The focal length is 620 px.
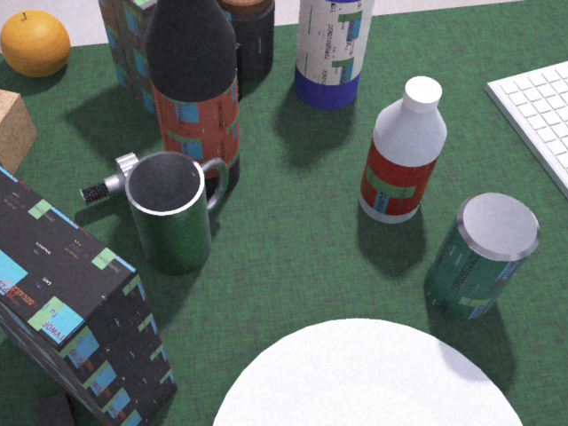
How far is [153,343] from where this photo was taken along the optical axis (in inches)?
16.89

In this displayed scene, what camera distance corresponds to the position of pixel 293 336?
0.55 meters

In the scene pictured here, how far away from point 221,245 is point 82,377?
10.53 inches

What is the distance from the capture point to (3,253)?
34.9cm

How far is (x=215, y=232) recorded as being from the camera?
625mm

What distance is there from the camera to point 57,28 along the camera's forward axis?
2.282ft

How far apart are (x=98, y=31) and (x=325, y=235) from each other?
180.2cm

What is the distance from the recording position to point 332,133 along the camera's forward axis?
70.3cm

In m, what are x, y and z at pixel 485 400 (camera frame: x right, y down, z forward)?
(0.171, 0.159, 0.530)

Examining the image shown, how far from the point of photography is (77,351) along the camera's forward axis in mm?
342

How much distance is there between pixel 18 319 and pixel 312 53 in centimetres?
42.9

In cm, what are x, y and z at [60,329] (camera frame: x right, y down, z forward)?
(-11.9, 6.2, 32.6)

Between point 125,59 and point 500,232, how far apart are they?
42.7 cm

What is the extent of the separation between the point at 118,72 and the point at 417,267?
0.40 m

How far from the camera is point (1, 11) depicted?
2.19 meters

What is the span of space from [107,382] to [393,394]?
0.26 meters

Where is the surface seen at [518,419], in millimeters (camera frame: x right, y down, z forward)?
(195, 171, 520)

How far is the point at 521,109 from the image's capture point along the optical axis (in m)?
0.71
